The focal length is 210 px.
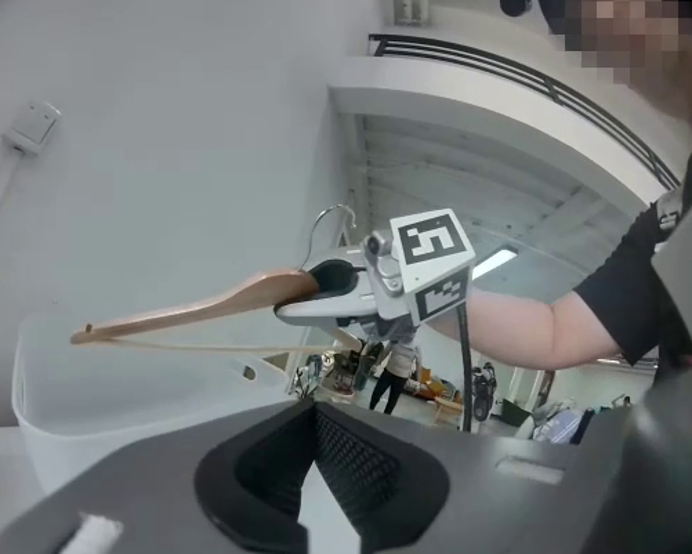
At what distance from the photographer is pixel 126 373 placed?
1.035ft

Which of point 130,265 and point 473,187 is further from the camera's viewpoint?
point 473,187

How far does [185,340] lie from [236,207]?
0.502 metres

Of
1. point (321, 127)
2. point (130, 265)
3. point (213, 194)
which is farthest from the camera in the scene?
point (321, 127)

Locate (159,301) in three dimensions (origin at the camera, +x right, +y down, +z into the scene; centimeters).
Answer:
(-51.4, 5.8, 43.9)

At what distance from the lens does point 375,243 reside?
0.213 meters

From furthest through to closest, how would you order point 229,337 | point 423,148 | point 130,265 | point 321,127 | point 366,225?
point 366,225
point 423,148
point 321,127
point 229,337
point 130,265

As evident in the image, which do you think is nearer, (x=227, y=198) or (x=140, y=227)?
(x=140, y=227)

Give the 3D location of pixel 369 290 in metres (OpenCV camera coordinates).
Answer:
(0.023, 0.013, 0.204)

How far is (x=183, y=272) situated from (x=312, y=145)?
1.010 meters

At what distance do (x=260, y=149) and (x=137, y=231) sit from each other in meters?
0.553

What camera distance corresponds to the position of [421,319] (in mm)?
198

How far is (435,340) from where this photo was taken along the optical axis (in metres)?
4.851

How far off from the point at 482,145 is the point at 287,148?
1.564m

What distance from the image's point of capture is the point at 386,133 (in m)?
1.682

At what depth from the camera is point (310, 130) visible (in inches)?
40.77

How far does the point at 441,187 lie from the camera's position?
2072 mm

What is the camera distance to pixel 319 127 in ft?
3.716

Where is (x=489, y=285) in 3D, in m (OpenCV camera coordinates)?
(2.756, 0.104, 3.707)

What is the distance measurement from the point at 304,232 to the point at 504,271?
3363mm

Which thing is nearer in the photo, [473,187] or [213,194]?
[213,194]

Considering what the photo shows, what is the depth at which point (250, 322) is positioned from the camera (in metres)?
0.940

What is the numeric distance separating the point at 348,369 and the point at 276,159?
4.509 metres
